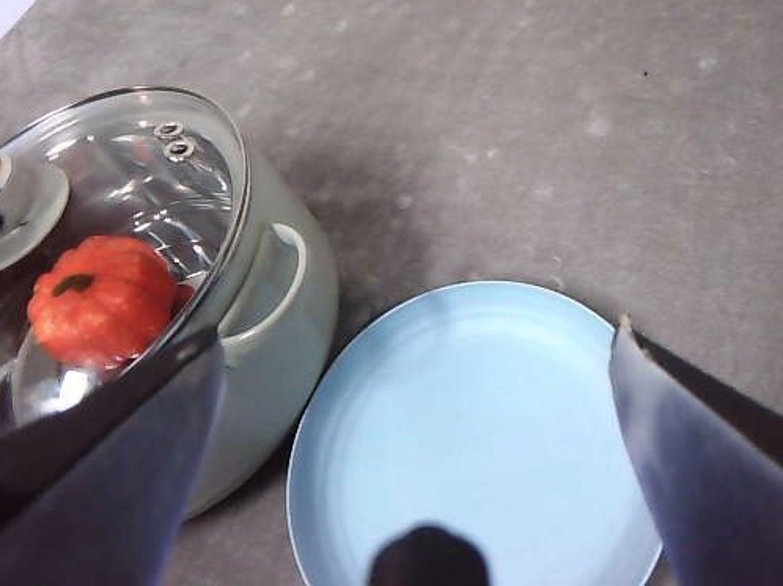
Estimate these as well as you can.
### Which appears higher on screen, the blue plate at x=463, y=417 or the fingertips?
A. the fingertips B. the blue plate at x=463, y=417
A

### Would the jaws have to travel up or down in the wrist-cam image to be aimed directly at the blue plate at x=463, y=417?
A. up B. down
B

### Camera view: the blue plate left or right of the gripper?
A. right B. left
A

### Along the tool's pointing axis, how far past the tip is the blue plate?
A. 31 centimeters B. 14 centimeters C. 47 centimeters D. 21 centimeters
D

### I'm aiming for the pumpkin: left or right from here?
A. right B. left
B

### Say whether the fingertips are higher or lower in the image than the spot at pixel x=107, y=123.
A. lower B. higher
A

